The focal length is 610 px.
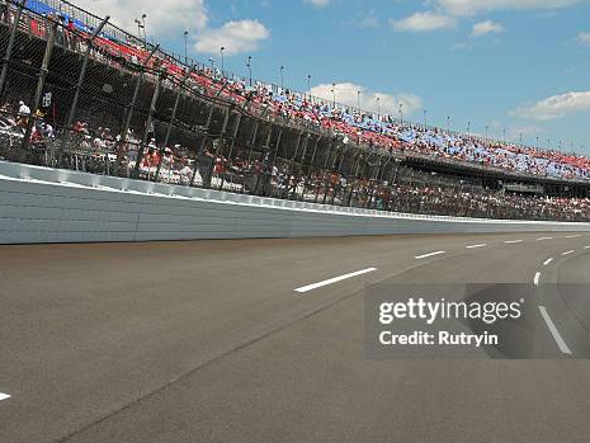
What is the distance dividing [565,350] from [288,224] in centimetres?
1556

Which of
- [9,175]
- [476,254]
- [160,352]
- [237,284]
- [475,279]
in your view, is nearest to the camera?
[160,352]

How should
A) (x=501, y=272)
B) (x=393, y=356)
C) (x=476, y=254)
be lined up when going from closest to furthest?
(x=393, y=356), (x=501, y=272), (x=476, y=254)

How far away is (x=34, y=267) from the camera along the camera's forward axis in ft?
27.7

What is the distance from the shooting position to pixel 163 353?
16.4 ft

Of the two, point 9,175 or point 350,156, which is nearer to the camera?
point 9,175

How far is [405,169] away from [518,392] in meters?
35.8

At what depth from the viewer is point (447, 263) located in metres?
16.5

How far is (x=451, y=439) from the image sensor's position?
12.5ft

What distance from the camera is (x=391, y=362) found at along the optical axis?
572cm

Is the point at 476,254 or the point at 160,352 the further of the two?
the point at 476,254

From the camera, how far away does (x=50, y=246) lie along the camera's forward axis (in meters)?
11.0

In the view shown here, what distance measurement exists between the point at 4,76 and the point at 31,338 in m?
7.15

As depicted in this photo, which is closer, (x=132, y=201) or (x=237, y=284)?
(x=237, y=284)

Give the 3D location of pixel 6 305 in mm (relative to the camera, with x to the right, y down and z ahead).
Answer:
(-2879, 837, 6039)

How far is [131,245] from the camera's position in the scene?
43.4 feet

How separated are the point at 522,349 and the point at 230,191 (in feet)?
45.0

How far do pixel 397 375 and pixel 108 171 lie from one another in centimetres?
1050

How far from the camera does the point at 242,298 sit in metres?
7.99

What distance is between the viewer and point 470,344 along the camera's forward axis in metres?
6.90

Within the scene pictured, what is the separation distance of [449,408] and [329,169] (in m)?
23.8

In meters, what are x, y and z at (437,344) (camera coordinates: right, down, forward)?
(1.60, 1.38, 6.78)

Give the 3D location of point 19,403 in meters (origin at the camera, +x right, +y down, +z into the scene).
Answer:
(-1.64, 1.08, 3.58)
